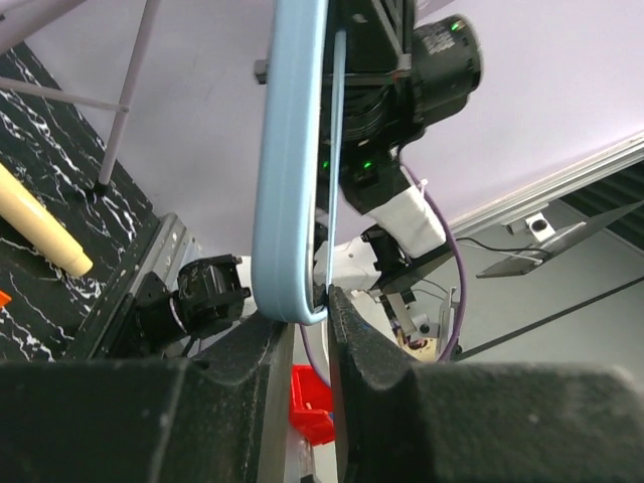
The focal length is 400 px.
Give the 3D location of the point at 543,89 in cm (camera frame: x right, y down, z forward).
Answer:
(41.2, -28.0, 69.9)

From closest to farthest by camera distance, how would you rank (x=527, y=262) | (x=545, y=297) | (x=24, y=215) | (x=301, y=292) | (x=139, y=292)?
(x=301, y=292), (x=24, y=215), (x=139, y=292), (x=527, y=262), (x=545, y=297)

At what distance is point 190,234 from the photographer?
786 mm

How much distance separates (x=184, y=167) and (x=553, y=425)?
731 mm

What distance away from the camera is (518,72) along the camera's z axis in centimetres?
67.8

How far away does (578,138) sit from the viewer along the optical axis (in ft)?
2.507

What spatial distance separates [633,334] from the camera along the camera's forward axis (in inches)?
99.48

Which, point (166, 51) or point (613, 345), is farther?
point (613, 345)

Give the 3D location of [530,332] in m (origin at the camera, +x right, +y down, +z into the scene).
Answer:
(1.547, 0.628, 2.797)

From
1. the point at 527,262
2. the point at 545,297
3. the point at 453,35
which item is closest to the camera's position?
the point at 453,35

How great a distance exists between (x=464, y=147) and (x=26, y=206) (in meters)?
0.688

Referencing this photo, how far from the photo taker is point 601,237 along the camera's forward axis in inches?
125.53

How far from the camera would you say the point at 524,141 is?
29.67 inches

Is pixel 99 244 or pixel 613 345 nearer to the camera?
pixel 99 244

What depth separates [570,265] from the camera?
310.5 centimetres

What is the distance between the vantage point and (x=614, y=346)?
2.511 metres

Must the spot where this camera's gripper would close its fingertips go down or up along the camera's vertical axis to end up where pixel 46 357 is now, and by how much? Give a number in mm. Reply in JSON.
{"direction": "down", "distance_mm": 88}

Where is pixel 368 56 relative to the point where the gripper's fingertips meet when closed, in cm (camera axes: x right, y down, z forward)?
(2.5, -10.0, 2.1)

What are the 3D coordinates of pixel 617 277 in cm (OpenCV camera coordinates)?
(223.5, 23.9, 287.4)

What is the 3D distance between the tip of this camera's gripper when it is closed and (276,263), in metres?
0.070

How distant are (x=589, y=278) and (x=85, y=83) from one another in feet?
11.218

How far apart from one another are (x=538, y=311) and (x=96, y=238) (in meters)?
3.128

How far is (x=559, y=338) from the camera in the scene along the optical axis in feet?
8.808

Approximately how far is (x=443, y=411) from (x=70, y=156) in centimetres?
62.8

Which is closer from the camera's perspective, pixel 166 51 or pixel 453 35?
pixel 453 35

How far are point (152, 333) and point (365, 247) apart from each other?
302mm

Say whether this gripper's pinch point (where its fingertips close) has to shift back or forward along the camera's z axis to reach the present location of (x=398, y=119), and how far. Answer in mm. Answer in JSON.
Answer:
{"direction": "forward", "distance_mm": 157}
